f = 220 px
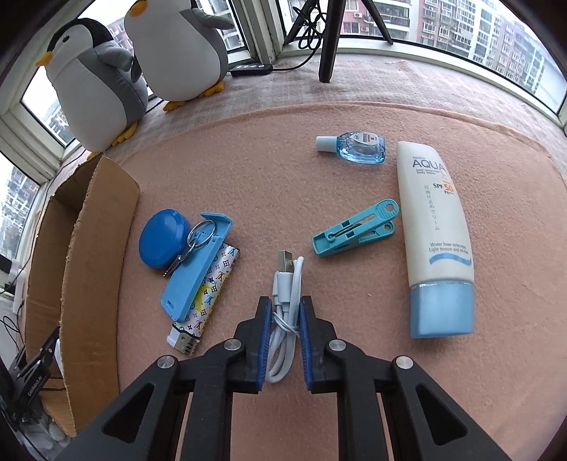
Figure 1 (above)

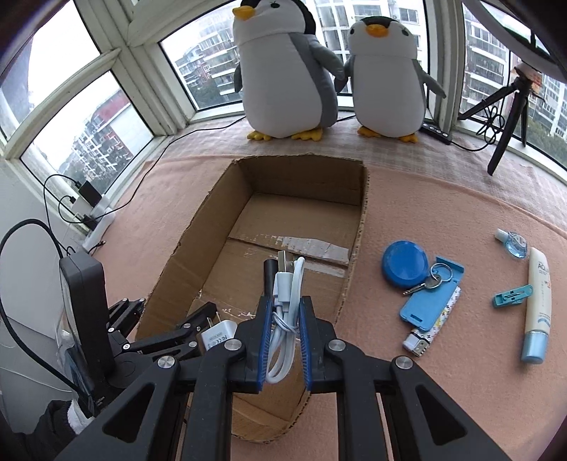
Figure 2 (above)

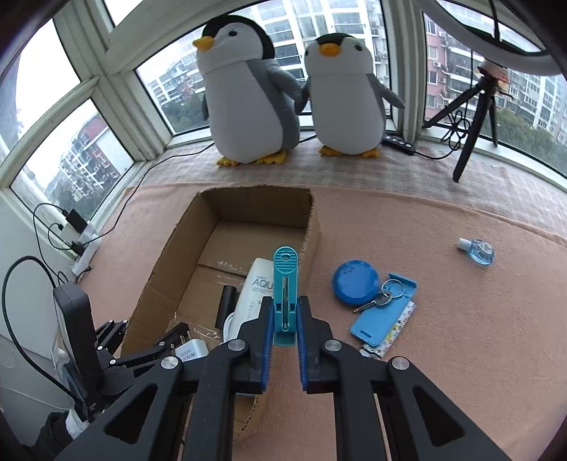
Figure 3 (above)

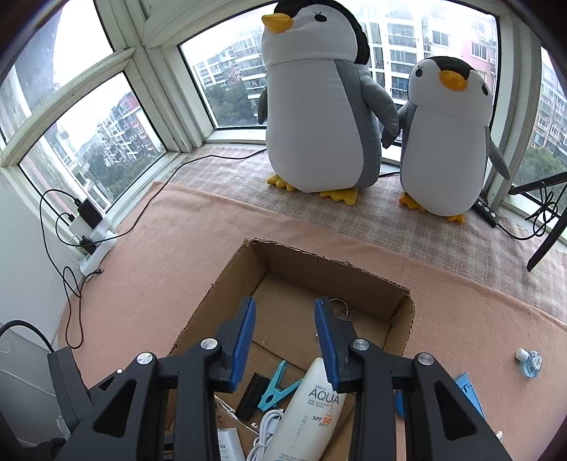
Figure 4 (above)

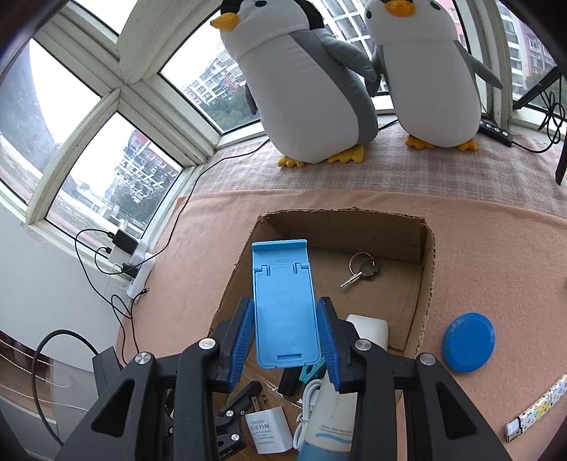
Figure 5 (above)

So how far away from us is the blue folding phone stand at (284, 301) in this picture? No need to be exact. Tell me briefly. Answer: 12 cm or so.
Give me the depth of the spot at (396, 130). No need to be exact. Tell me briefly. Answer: I'd estimate 27 cm.
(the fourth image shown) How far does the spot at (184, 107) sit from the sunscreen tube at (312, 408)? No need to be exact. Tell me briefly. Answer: About 65 cm, straight-line.
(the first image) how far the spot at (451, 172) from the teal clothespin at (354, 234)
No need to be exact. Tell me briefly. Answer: Best guess: 12 cm.
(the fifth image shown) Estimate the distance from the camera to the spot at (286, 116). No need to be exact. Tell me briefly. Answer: Close to 26 cm.
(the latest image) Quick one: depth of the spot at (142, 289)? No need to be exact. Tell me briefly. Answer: It's roughly 45 cm from the lens.
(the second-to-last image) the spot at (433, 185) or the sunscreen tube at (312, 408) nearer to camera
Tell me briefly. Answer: The sunscreen tube at (312, 408) is in front.
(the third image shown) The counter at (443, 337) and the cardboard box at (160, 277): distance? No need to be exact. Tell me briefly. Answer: About 33 cm, straight-line.
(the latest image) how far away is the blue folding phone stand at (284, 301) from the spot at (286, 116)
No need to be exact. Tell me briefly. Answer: Estimated: 25 cm.
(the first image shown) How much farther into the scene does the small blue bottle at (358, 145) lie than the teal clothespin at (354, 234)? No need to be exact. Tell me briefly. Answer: Approximately 3 cm.
